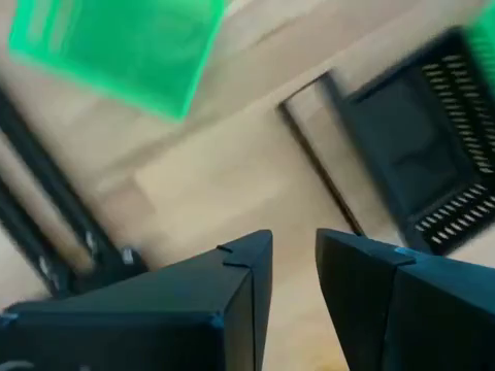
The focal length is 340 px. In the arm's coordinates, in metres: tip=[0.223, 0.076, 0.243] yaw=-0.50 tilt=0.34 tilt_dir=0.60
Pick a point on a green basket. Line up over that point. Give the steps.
Green basket: at (129, 45)
Spot straight below the gripper: (231, 194)
Offset right in the image ≈ -0.101 m
Offset up in the image ≈ 0.148 m
Image right, in the arm's axes = (cos(yaw), sin(yaw)) = (cos(-0.50), sin(-0.50)) = (0.878, -0.479)
Image up, in the arm's axes = (-sin(yaw), cos(yaw)) = (0.479, 0.878)
Move = offset right × image right + offset up × image up = -0.101 × (0.878, -0.479) + 0.148 × (0.479, 0.878) = (-0.018, 0.178) m
Goal = tip + move = (0.223, 0.076) + (-0.018, 0.178) = (0.205, 0.254) m
Distance to move = √((-0.018)² + 0.178²) = 0.179 m
Already lined up (within 0.02 m)? 0.179 ≥ 0.02, so no
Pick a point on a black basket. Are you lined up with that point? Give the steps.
Black basket: at (440, 154)
Spot straight below the gripper: (231, 194)
Offset right in the image ≈ 0.209 m
Offset up in the image ≈ 0.043 m
Image right, in the arm's axes = (cos(yaw), sin(yaw)) = (cos(-0.50), sin(-0.50)) = (0.878, -0.479)
Image up, in the arm's axes = (-sin(yaw), cos(yaw)) = (0.479, 0.878)
Move = offset right × image right + offset up × image up = 0.209 × (0.878, -0.479) + 0.043 × (0.479, 0.878) = (0.204, -0.062) m
Goal = tip + move = (0.223, 0.076) + (0.204, -0.062) = (0.427, 0.014) m
Distance to move = √(0.204² + (-0.062)²) = 0.213 m
Lined up (within 0.02 m)? 0.213 ≥ 0.02, so no
